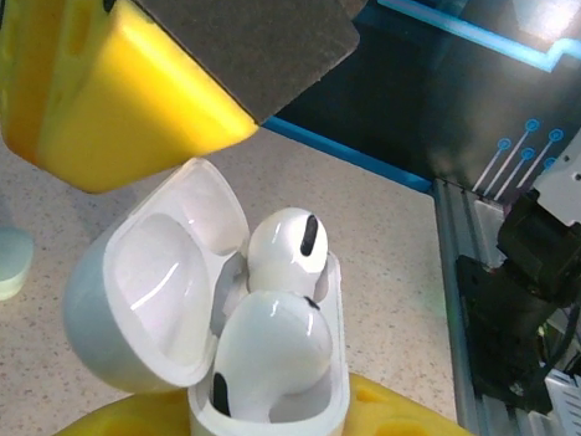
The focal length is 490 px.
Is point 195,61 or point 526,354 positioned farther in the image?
point 526,354

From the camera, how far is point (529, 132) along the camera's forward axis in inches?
27.82

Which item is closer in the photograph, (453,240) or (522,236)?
(522,236)

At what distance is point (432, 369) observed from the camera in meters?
0.42

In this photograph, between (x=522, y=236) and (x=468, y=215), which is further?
(x=468, y=215)

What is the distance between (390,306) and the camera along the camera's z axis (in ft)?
1.55

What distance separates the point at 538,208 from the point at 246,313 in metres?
0.43

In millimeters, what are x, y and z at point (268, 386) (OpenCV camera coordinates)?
(-3, 21, 61)

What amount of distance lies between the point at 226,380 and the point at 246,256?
0.03 metres

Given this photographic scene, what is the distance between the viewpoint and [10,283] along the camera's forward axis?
12.42 inches

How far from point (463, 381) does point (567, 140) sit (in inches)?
17.63

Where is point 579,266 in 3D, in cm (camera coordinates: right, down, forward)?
(23.4, 3.9, 40.3)

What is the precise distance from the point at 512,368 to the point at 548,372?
0.04m

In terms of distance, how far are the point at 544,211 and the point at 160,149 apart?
16.12 inches

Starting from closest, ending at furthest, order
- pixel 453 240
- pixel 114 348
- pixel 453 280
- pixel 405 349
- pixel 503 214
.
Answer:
pixel 114 348 → pixel 405 349 → pixel 453 280 → pixel 453 240 → pixel 503 214

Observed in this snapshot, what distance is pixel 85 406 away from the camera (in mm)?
285

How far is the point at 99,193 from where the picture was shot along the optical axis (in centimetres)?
9.9

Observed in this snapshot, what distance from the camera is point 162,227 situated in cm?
7.1

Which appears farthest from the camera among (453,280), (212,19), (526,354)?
(453,280)

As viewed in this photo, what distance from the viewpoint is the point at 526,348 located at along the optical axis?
46.6 cm

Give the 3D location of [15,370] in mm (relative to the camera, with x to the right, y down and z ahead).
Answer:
(-172, 95, 287)

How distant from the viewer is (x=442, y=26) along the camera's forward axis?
26.08 inches

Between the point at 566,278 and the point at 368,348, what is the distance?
17.3cm
